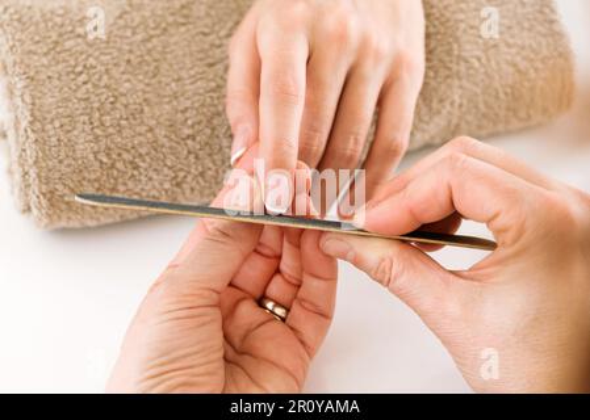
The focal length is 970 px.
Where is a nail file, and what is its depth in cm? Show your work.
Pixel: (280, 221)
Edges: (75, 197), (493, 244)
Span in pixels = √((493 − 75)² + (244 − 197)²) = 421 px
Real span ≈ 17.0 cm
Depth = focal length × real span ÷ span in pixels = 970 × 17.0 ÷ 421 = 39.2 cm
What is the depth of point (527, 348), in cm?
37.7
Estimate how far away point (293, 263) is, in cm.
45.5
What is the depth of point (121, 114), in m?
0.469
